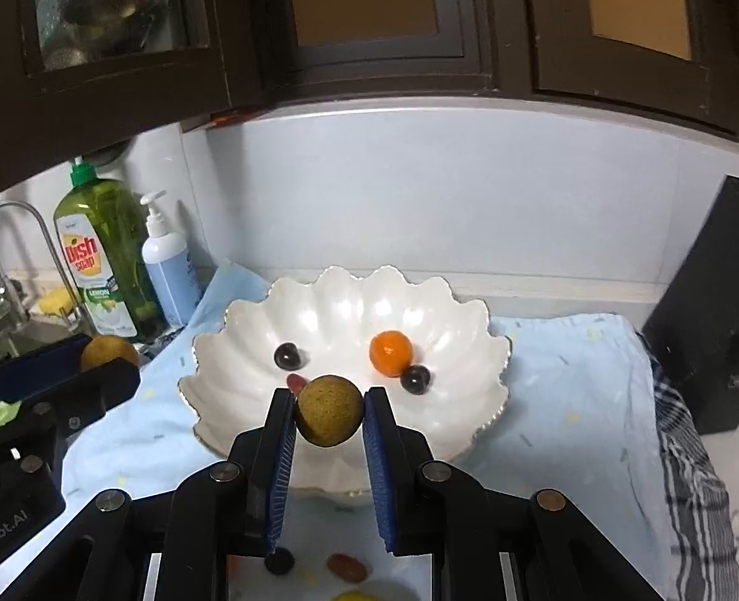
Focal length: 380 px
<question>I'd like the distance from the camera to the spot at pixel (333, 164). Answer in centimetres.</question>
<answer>Approximately 39.5 cm</answer>
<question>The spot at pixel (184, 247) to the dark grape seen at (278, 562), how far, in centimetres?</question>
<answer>Approximately 37.4 cm</answer>
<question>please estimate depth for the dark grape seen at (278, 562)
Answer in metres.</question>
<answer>Approximately 0.215 m</answer>
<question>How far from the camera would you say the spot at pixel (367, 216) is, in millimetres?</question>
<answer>Approximately 424 mm</answer>
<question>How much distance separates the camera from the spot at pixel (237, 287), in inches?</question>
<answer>Approximately 18.6 in</answer>
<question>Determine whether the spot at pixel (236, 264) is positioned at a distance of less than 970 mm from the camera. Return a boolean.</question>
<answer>True</answer>
